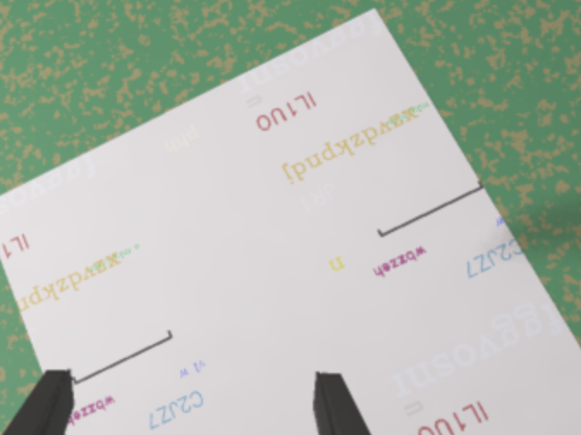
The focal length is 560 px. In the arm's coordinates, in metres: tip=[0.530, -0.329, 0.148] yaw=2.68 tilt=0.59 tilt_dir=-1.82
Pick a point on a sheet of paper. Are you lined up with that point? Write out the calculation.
Sheet of paper: at (361, 282)
Spot straight below the gripper: (223, 366)
Gap right in the image ≈ 0.059 m
Gap up in the image ≈ 0.036 m
Image right, in the arm's axes = (cos(yaw), sin(yaw)) = (cos(2.68), sin(2.68)) = (-0.895, 0.445)
Image up, in the arm's axes = (-sin(yaw), cos(yaw)) = (-0.445, -0.895)
Move = gap right · image right + gap up · image up = 0.059 · (-0.895, 0.445) + 0.036 · (-0.445, -0.895) = (-0.069, -0.006) m
Goal = tip + move = (0.530, -0.329) + (-0.069, -0.006) = (0.461, -0.335) m
Distance to move = √((-0.069)² + (-0.006)²) = 0.069 m
Lined up (within 0.02 m)? 0.069 ≥ 0.02, so no
